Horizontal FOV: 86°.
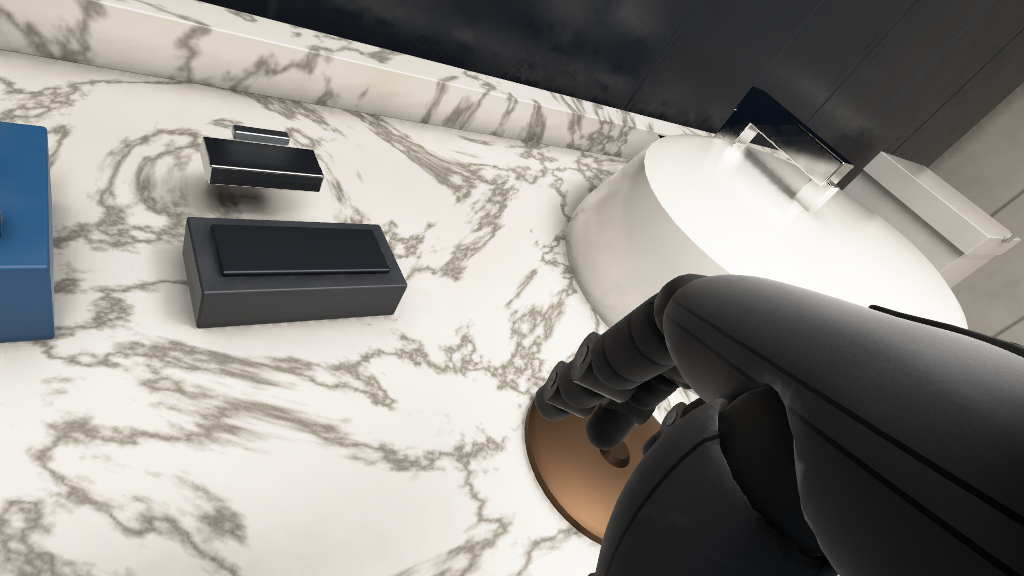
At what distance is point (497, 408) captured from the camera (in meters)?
0.425

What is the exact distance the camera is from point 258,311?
0.367 metres

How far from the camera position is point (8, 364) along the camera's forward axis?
0.291 meters

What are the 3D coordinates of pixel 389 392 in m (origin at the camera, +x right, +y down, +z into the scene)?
(-0.087, 0.074, 0.389)

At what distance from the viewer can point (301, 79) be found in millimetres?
573

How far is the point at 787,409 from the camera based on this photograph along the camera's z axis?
0.076 meters

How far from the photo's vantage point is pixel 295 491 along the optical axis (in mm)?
314

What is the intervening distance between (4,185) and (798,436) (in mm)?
389

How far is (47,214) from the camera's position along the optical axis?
0.968ft

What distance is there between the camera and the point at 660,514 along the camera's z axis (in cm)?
8.3

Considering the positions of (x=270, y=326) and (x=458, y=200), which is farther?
(x=458, y=200)

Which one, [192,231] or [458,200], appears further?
[458,200]

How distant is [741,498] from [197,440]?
1.042 ft

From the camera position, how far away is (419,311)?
0.458 meters

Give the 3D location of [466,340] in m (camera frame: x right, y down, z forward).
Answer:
(-0.038, 0.044, 0.460)

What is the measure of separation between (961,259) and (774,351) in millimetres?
1671

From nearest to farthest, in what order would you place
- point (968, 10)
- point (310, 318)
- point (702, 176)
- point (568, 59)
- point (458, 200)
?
point (310, 318) → point (458, 200) → point (702, 176) → point (568, 59) → point (968, 10)

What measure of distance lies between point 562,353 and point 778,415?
0.430 m

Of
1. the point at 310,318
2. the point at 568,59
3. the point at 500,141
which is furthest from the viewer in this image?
the point at 568,59

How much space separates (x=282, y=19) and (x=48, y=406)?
48.6cm

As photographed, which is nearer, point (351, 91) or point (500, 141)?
point (351, 91)

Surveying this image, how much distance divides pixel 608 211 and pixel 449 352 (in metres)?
0.266

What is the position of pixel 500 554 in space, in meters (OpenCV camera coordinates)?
(-0.007, 0.168, 0.344)
